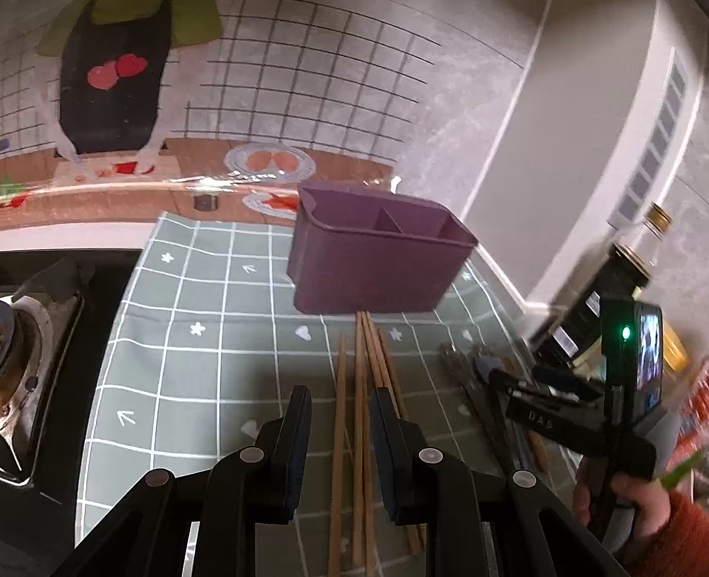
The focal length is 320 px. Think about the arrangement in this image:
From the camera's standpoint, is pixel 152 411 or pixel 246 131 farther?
pixel 246 131

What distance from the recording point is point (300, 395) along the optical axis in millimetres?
101

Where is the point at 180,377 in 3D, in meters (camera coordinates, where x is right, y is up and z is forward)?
(-0.140, -0.070, 0.218)

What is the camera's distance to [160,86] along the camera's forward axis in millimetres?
262

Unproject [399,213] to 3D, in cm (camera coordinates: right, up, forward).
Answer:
(5.2, 8.7, 35.4)

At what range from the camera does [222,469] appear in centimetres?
6.3

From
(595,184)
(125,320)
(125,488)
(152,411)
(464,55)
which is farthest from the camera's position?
(464,55)

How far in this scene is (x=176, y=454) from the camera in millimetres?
171

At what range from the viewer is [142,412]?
181mm

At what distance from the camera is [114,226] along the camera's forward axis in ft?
1.083

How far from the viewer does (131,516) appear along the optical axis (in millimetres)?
42

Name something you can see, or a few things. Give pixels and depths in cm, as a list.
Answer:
- green checked mat (194, 356): 23.8 cm
- purple divided utensil holder (378, 261): 29.5 cm

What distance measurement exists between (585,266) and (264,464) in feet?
1.462

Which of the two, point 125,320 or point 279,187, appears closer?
point 125,320

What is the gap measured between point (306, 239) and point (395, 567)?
270 millimetres

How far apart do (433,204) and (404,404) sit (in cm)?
23.6

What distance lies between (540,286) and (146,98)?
0.538 m

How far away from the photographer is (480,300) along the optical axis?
404 mm
